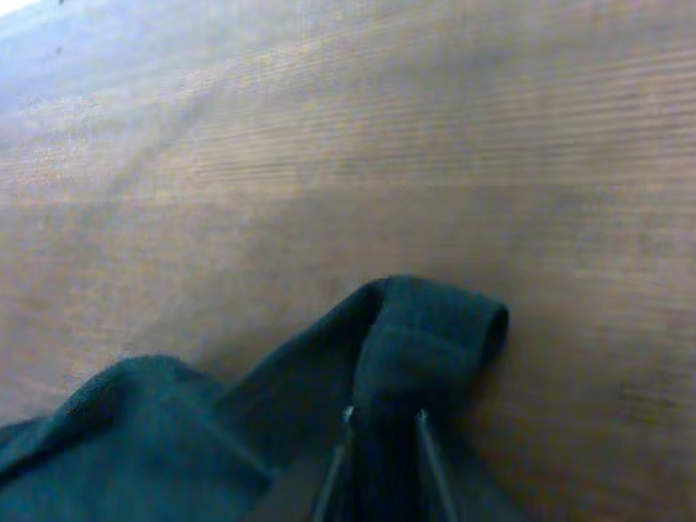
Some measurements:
Tell me by how much point (174, 270) is farther from the camera than point (627, 74). Reply in plain English. Answer: Depth-wise, point (174, 270) exceeds point (627, 74) by 55 mm.
If you measured from the camera, how much farther would point (254, 245) be than point (456, 257)? Reply in plain English. Answer: Point (254, 245) is farther from the camera than point (456, 257) by 34 mm.
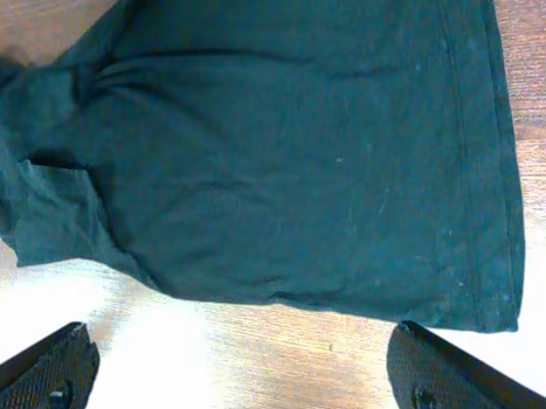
Tell me by how much point (5, 326) is farther from the camera than point (359, 327). Reply in plain English. Answer: Depth-wise, point (5, 326) exceeds point (359, 327) by 147 mm.
If you measured from the camera, how much farther would point (54, 154) be than point (226, 208)? Reply in plain English. Answer: Point (54, 154) is farther from the camera than point (226, 208) by 61 mm.
